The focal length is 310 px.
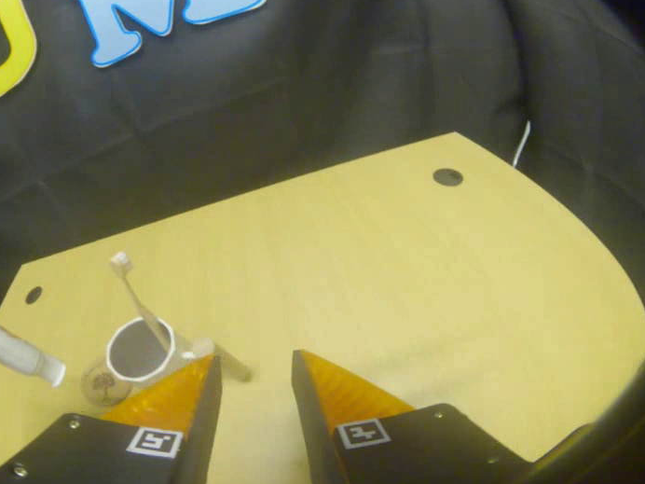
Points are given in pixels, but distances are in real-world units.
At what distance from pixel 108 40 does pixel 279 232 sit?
54.1 cm

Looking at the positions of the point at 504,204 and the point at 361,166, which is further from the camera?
the point at 361,166

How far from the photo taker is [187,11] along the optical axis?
343mm

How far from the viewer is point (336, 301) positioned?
1.185 feet

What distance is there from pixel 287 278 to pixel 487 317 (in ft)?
0.873

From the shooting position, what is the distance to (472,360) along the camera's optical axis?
269 mm

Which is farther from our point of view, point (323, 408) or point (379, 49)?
point (379, 49)

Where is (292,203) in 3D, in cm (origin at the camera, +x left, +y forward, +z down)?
(5.4, 53.3, -7.8)

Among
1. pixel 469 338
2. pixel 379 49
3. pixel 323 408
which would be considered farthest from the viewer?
pixel 379 49

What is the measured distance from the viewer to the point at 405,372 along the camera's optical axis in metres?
0.278

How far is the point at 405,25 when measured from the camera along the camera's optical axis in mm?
454

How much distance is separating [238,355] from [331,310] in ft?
0.411

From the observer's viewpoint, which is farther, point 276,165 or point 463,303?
point 276,165

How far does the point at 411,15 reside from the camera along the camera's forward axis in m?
0.437

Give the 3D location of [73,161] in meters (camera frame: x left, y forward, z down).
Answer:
(0.552, 0.478, -0.202)

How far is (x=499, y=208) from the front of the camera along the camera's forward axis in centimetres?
42.3

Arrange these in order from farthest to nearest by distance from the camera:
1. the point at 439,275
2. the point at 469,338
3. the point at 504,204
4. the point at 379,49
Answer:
the point at 379,49, the point at 504,204, the point at 439,275, the point at 469,338

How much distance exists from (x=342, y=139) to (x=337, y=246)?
314 millimetres

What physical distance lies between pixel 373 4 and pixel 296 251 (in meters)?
0.564

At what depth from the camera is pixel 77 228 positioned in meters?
0.597

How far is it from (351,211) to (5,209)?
926 millimetres

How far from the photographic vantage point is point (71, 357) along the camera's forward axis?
302mm

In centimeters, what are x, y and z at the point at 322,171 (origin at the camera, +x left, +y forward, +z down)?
(-0.3, 60.1, -16.3)
